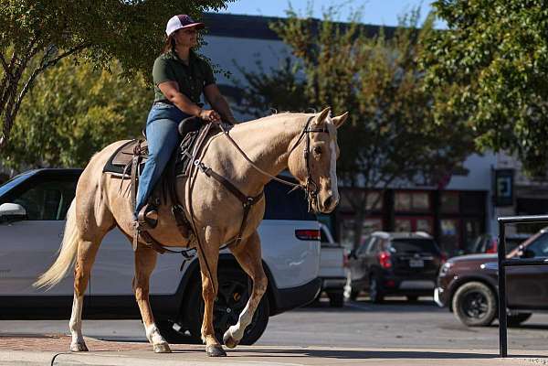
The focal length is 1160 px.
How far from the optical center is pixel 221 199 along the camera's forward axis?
8898 mm

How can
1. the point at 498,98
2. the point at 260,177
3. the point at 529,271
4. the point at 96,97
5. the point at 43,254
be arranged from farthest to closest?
the point at 96,97 > the point at 498,98 > the point at 529,271 > the point at 43,254 > the point at 260,177

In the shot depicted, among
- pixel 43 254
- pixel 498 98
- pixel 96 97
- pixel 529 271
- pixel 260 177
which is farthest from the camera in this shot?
pixel 96 97

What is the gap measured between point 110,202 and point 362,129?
24.8 metres

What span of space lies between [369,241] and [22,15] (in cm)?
1894

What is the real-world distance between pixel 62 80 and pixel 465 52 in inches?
431

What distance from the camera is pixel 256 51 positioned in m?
41.2

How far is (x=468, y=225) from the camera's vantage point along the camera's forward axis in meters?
46.6

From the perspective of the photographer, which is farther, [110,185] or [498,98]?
[498,98]

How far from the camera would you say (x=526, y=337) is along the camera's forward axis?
16203mm

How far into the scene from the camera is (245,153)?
29.5 ft

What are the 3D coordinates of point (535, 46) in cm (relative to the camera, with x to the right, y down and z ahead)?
(491, -256, 2169)

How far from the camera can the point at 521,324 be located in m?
19.5

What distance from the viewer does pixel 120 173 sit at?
9.79m

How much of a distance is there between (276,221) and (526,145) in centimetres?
1305

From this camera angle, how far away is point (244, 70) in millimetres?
37625

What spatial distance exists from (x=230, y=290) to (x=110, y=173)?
7.46 ft

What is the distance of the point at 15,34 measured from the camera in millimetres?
12023

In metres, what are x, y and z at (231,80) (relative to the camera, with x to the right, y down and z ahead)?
(-1.40, -3.35, 38.00)

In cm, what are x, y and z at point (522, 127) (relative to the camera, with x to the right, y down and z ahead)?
(505, -112, 2347)

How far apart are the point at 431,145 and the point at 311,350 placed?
25.4 m

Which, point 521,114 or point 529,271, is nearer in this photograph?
point 529,271

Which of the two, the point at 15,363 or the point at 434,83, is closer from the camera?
the point at 15,363
